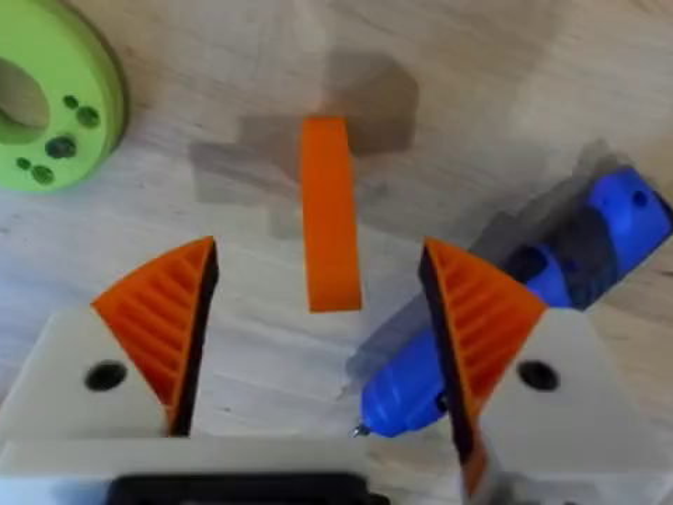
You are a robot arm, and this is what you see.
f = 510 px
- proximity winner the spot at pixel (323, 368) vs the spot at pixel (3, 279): spot at pixel (3, 279)
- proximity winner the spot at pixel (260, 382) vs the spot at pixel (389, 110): spot at pixel (389, 110)
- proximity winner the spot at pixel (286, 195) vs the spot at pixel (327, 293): spot at pixel (327, 293)
